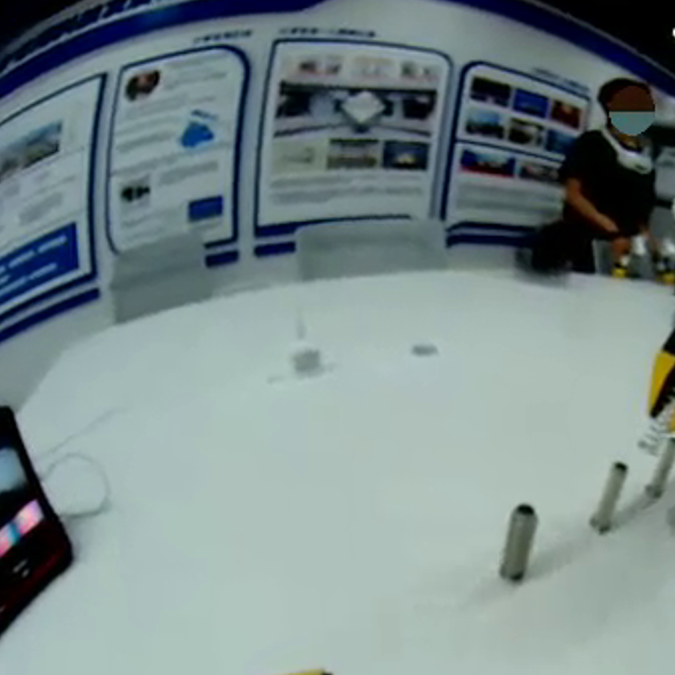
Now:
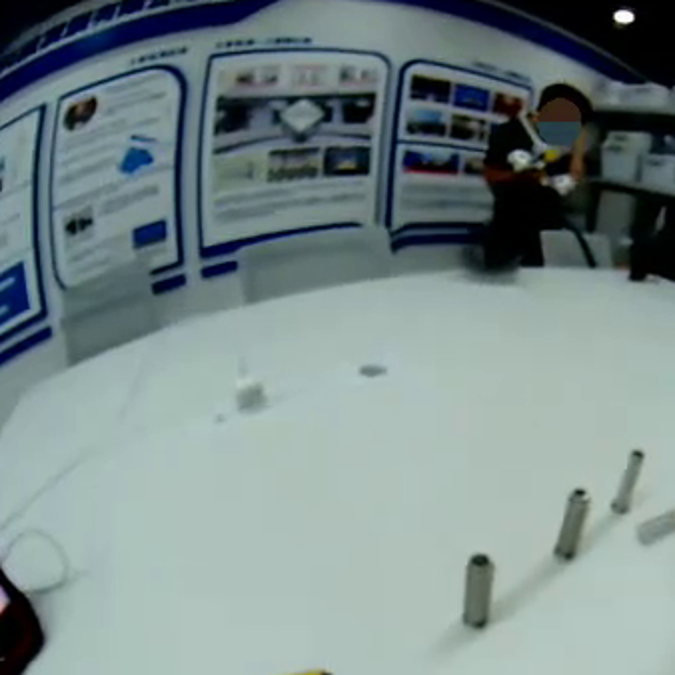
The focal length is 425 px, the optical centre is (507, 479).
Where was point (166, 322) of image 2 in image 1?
[217, 293]
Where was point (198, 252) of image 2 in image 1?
[253, 230]
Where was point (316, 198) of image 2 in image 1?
[373, 189]
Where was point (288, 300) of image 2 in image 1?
[342, 282]
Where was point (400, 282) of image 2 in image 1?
[453, 275]
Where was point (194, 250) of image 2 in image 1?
[249, 228]
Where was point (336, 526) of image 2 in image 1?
[382, 479]
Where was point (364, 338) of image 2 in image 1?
[417, 321]
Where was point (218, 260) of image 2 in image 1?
[272, 240]
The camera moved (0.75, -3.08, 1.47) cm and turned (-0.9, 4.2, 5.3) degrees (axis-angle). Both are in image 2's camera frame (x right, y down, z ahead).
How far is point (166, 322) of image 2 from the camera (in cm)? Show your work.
In image 1: (217, 293)
Lens distortion: too large to triangulate
Estimated depth ≈ 141.1 cm
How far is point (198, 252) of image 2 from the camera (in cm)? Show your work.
In image 1: (253, 230)
Lens distortion: too large to triangulate
Estimated depth ≈ 134.8 cm
